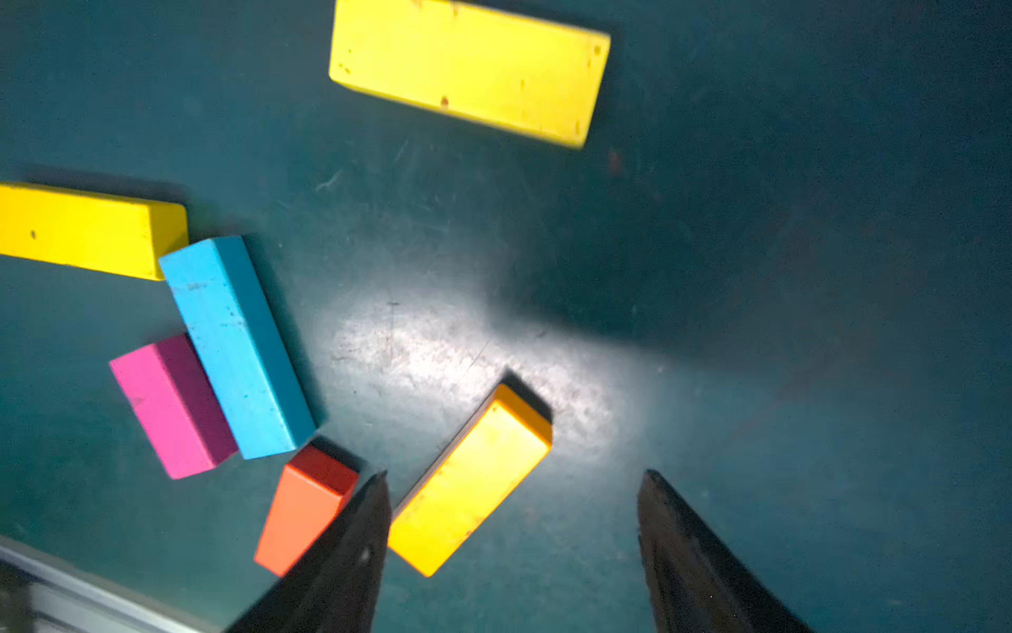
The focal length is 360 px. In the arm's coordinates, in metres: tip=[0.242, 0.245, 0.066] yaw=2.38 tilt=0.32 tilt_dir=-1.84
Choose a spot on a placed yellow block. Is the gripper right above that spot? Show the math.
Placed yellow block: pixel (497, 449)
Where the gripper would land: (524, 423)
Gap right in the picture: about -0.010 m
Gap up in the picture: about -0.011 m
Picture right, in the arm's axes = (cos(yaw), sin(yaw)) = (cos(2.38), sin(2.38)) = (-0.724, 0.690)
Picture up, in the arm's axes = (-sin(yaw), cos(yaw)) = (-0.690, -0.724)
Move = gap right * picture right + gap up * picture up = -0.010 * (-0.724, 0.690) + (-0.011) * (-0.690, -0.724) = (0.015, 0.001) m
New position = tip + move = (0.242, 0.245) + (0.015, 0.001) = (0.257, 0.246) m
Distance to move = sqrt(0.015^2 + 0.001^2) = 0.015 m
Lined up (within 0.02 m)? 0.015 < 0.02, so yes
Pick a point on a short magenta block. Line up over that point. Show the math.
Short magenta block: pixel (159, 374)
Where the gripper would land: (524, 423)
Gap right in the picture: about -0.163 m
Gap up in the picture: about 0.009 m
Picture right, in the arm's axes = (cos(yaw), sin(yaw)) = (cos(2.38), sin(2.38)) = (-0.724, 0.690)
Picture up, in the arm's axes = (-sin(yaw), cos(yaw)) = (-0.690, -0.724)
Move = gap right * picture right + gap up * picture up = -0.163 * (-0.724, 0.690) + 0.009 * (-0.690, -0.724) = (0.112, -0.119) m
New position = tip + move = (0.242, 0.245) + (0.112, -0.119) = (0.354, 0.126) m
Distance to move = sqrt(0.112^2 + (-0.119)^2) = 0.163 m
Already lined up (within 0.02 m)? 0.163 >= 0.02, so no
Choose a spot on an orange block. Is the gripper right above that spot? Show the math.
Orange block: pixel (318, 482)
Where the gripper would land: (524, 423)
Gap right in the picture: about -0.093 m
Gap up in the picture: about -0.036 m
Picture right, in the arm's axes = (cos(yaw), sin(yaw)) = (cos(2.38), sin(2.38)) = (-0.724, 0.690)
Picture up, in the arm's axes = (-sin(yaw), cos(yaw)) = (-0.690, -0.724)
Move = gap right * picture right + gap up * picture up = -0.093 * (-0.724, 0.690) + (-0.036) * (-0.690, -0.724) = (0.092, -0.038) m
New position = tip + move = (0.242, 0.245) + (0.092, -0.038) = (0.334, 0.207) m
Distance to move = sqrt(0.092^2 + (-0.038)^2) = 0.100 m
Lined up (within 0.02 m)? 0.100 >= 0.02, so no
